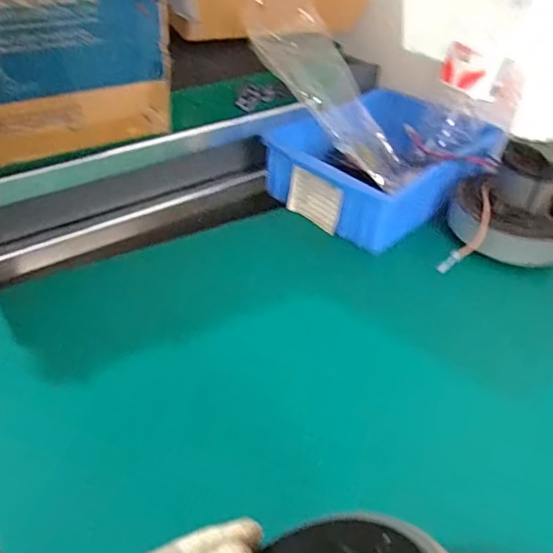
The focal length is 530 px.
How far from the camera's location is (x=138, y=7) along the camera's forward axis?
14.48 inches

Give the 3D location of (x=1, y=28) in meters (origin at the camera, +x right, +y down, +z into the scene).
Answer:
(-0.168, -0.151, 0.325)

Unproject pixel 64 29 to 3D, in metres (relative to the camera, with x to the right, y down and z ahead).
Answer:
(-0.139, -0.162, 0.349)

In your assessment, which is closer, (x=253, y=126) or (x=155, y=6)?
(x=155, y=6)

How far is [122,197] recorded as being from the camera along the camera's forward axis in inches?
22.69

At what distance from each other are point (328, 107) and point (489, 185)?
197 mm

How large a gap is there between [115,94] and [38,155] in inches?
2.86

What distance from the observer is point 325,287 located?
581mm

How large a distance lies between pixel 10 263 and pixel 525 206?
1.693 ft

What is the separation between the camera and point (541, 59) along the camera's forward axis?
57.8 centimetres

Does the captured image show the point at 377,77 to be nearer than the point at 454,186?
No

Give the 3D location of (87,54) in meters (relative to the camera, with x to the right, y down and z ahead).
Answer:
(-0.130, -0.153, 0.367)

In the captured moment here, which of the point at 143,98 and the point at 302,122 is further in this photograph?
the point at 302,122

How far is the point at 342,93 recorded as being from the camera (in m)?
0.631

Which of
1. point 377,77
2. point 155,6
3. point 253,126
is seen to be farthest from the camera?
point 377,77

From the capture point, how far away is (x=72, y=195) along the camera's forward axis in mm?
528

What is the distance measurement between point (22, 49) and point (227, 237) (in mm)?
279

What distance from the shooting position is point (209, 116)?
580mm

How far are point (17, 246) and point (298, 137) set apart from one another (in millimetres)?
322

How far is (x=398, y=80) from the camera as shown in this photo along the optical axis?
74.1 cm

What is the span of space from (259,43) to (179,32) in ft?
0.287

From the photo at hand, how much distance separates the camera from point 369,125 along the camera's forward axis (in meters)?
0.645

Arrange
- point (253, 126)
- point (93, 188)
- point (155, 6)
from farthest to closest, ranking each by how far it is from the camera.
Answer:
point (253, 126) > point (93, 188) > point (155, 6)
